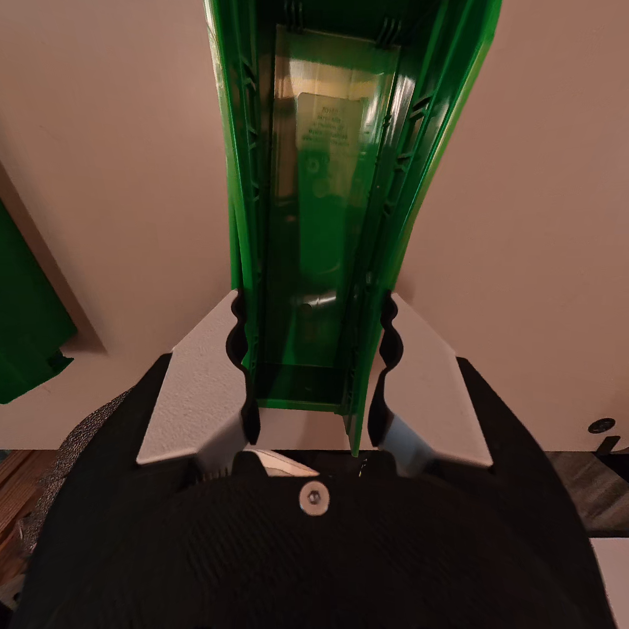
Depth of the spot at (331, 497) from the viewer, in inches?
The depth is 2.0 inches.
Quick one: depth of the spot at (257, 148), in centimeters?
It's 14.3 centimeters away.
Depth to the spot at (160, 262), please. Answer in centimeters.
That's 26.1 centimeters.
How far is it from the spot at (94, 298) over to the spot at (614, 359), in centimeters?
Just about 61.3 centimeters.
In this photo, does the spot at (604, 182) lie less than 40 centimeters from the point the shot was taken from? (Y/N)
Y
